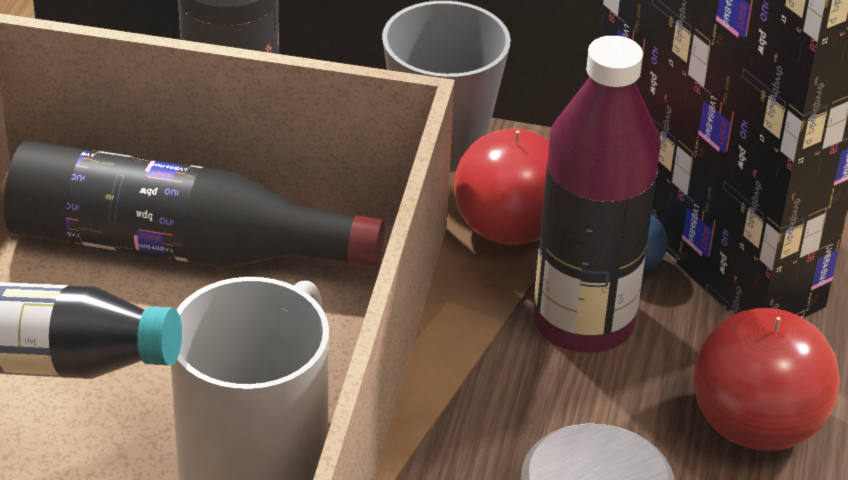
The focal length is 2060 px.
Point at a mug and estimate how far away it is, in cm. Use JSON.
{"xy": [251, 351], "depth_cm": 116.1}
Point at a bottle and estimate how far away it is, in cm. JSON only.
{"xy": [81, 332], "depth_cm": 105.7}
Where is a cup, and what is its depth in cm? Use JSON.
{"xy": [453, 51], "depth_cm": 138.6}
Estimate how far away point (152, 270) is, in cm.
129.0
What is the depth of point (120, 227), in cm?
126.4
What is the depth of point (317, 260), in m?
1.30
